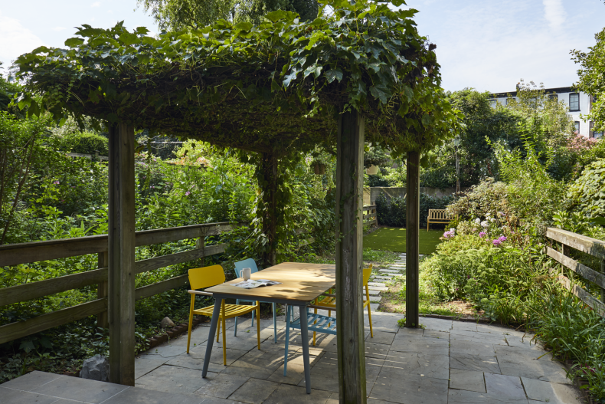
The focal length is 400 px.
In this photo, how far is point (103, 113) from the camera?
2.66 metres

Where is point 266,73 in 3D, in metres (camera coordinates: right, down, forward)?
(-0.20, -0.71, 2.25)

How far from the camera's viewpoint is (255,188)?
577 centimetres

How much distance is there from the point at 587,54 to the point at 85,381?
14.0 m

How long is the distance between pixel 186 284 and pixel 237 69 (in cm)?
336

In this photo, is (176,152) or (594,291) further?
(176,152)

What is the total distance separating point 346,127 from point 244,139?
218cm

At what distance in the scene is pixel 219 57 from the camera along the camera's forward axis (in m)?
2.20

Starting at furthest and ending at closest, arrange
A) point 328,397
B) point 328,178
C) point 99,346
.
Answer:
point 328,178 → point 99,346 → point 328,397

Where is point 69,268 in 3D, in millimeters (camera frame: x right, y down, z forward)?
(-2199, 627, 3833)

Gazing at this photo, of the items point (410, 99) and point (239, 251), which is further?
point (239, 251)

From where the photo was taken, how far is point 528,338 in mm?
3990

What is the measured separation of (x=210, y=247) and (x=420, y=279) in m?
3.17

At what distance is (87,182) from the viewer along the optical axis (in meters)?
5.72

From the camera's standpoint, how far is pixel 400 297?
553 cm

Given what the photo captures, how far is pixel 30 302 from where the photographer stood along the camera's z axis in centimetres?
320

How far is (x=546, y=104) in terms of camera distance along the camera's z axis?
17072mm

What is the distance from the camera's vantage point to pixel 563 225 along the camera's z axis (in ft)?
15.7

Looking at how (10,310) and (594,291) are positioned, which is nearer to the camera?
(10,310)

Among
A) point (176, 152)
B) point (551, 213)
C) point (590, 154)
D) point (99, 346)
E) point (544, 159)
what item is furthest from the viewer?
point (544, 159)

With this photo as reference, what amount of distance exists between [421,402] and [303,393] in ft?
2.65

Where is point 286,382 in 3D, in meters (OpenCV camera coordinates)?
(-0.12, 1.35, 3.04)

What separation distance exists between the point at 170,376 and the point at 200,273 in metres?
0.89
